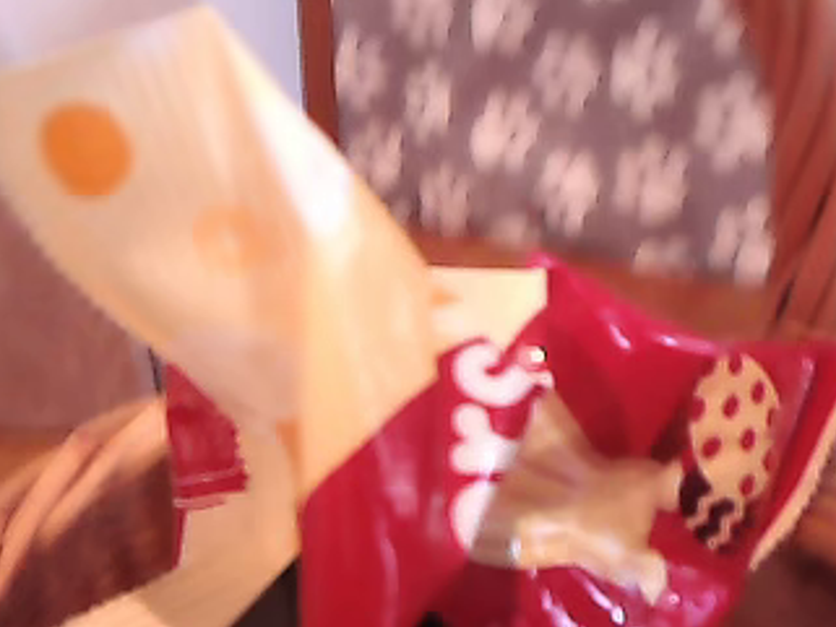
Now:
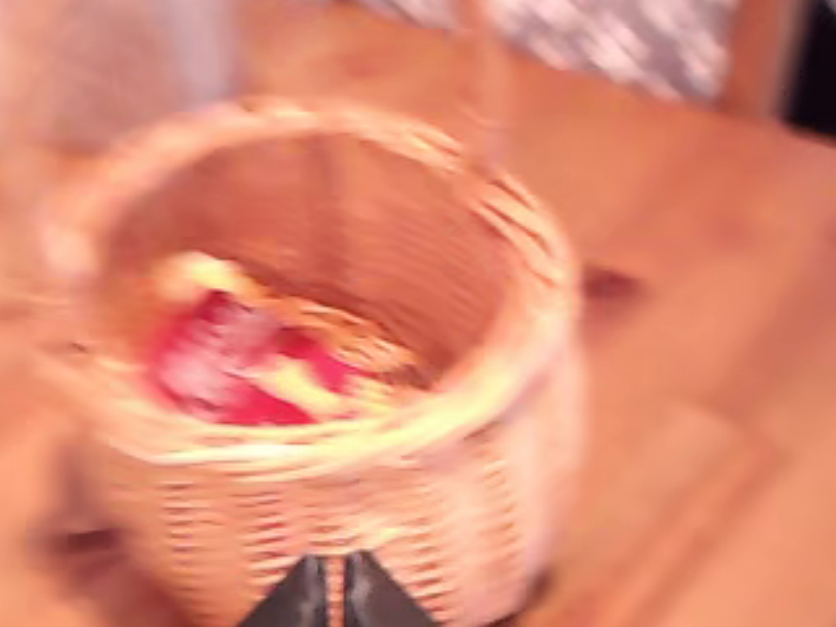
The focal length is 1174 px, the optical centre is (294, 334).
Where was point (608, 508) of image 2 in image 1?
out of view
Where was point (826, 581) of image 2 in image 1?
out of view
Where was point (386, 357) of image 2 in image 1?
out of view
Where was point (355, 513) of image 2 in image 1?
out of view
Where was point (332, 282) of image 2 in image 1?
out of view
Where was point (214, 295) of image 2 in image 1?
out of view
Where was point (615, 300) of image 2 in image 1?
out of view
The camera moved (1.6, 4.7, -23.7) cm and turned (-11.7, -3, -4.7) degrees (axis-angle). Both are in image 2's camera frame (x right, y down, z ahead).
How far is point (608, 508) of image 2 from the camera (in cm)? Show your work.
Match in image 1: out of view, so can't triangulate
Depth ≈ 46.6 cm
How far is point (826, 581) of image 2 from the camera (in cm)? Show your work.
Match in image 1: out of view, so can't triangulate
Depth ≈ 42.8 cm
